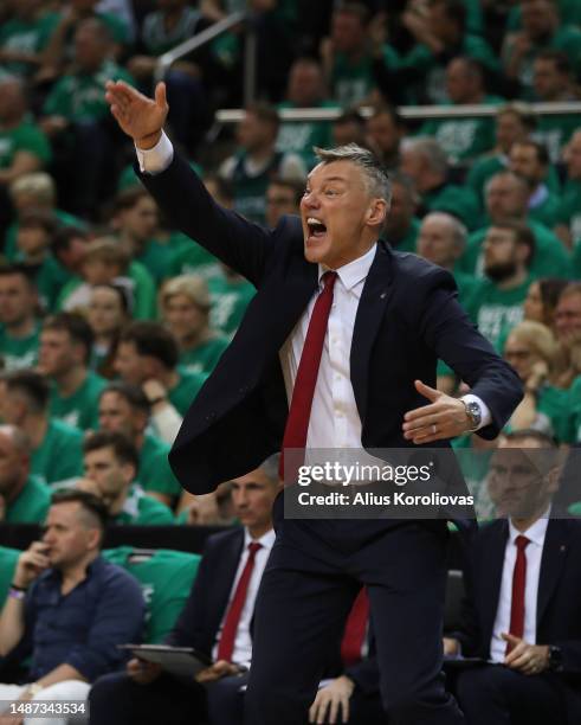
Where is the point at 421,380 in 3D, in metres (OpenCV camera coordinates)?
(0.37, 0.05, 9.30)

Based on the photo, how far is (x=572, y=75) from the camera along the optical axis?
78.0 ft

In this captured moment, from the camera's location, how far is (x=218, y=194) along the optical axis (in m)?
22.2

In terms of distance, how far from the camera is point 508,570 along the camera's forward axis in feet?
40.9

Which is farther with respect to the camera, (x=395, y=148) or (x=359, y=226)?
(x=395, y=148)

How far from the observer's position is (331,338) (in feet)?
30.2

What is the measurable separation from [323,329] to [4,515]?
724 centimetres

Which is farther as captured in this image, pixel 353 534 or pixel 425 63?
pixel 425 63

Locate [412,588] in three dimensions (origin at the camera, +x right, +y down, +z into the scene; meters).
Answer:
(0.33, 0.61, 8.89)

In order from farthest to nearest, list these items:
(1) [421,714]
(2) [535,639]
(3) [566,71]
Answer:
1. (3) [566,71]
2. (2) [535,639]
3. (1) [421,714]

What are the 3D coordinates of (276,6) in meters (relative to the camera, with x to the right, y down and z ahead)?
(-0.12, -3.01, 27.62)

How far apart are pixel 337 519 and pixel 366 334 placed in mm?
520

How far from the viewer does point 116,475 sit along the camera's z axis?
15.7 m

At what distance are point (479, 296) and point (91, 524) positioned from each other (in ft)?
17.4

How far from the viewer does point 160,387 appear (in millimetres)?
18250

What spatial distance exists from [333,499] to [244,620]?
169 inches

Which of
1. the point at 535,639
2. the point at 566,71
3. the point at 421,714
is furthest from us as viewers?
the point at 566,71

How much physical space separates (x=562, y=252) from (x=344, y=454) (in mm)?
10151

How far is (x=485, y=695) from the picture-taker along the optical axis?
1170 cm

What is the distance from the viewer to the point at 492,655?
40.5 ft

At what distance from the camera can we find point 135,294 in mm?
21547

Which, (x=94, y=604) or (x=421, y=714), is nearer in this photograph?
(x=421, y=714)

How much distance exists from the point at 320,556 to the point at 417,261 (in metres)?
0.96
